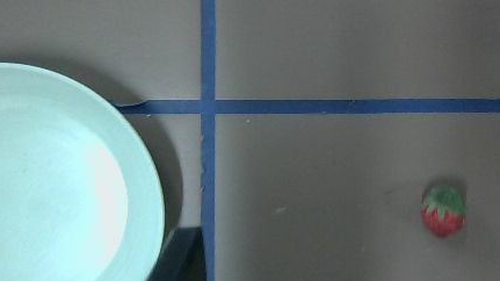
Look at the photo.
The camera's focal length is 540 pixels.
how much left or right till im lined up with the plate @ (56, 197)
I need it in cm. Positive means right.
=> -20.1
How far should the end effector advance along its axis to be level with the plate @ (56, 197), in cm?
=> 19.8
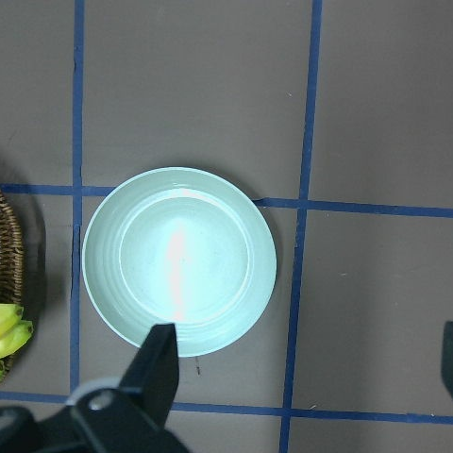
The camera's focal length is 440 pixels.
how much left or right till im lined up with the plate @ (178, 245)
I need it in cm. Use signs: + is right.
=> -12.3
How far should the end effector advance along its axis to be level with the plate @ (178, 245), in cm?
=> 30.5
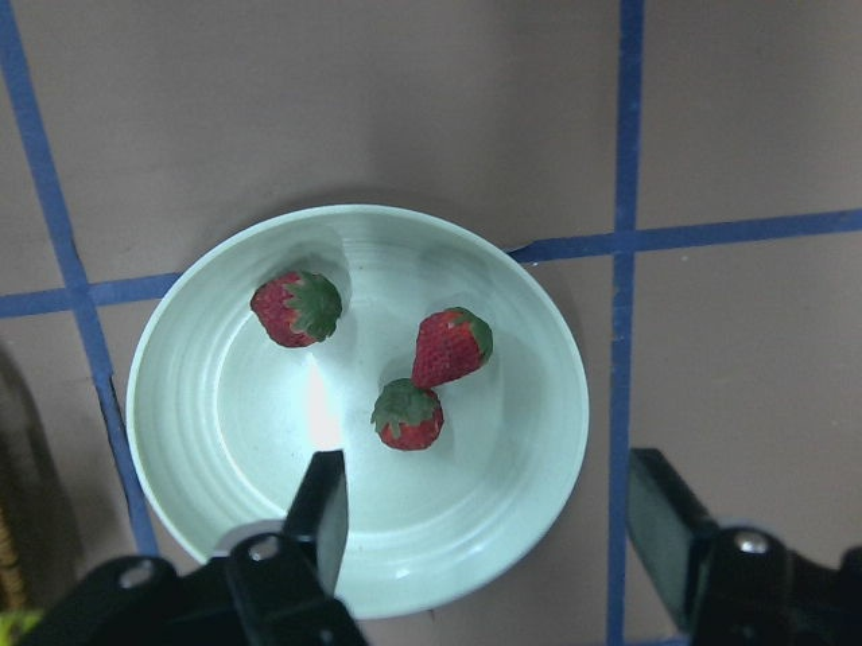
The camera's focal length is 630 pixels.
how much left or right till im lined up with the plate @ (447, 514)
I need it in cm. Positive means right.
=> -1.2
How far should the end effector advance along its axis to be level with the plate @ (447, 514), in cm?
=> 13.7
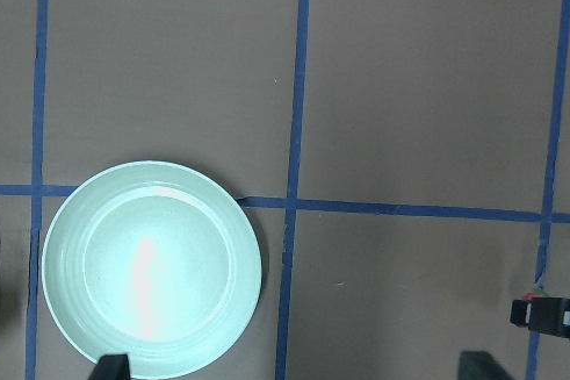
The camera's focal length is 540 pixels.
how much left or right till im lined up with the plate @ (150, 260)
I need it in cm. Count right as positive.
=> -11.7
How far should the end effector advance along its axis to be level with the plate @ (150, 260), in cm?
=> 34.2
